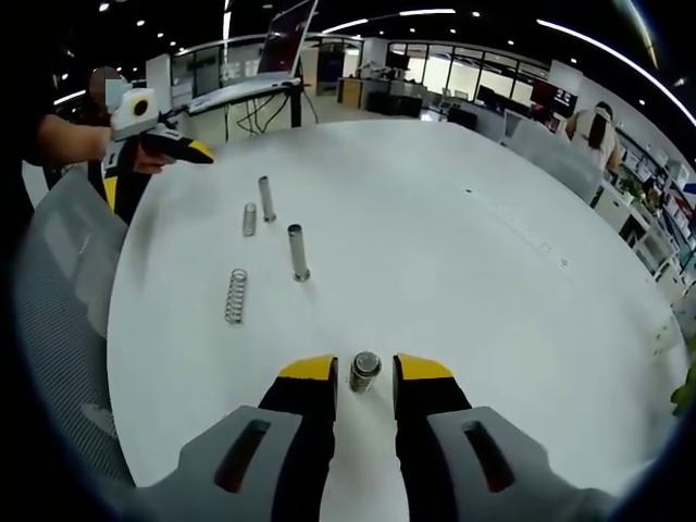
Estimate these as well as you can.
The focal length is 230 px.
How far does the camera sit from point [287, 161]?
41.0 centimeters
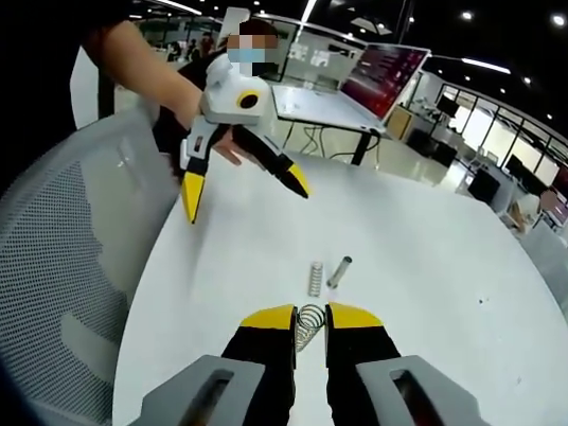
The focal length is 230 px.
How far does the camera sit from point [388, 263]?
35.3 centimeters
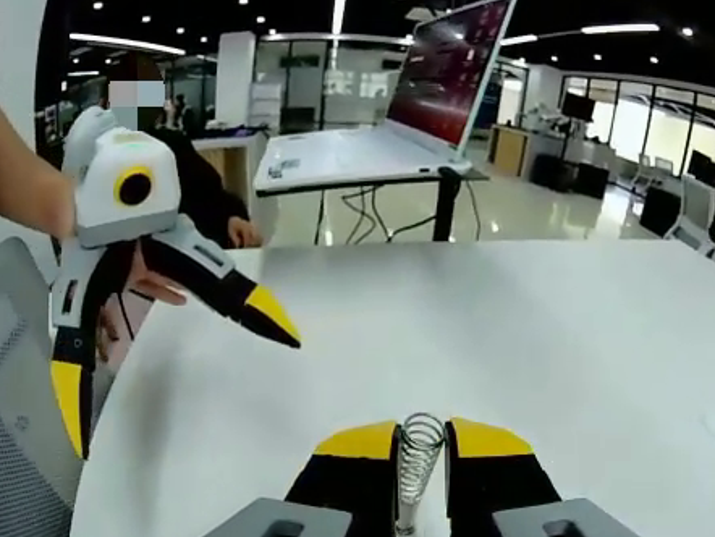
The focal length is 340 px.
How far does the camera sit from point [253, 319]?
22.1 centimeters
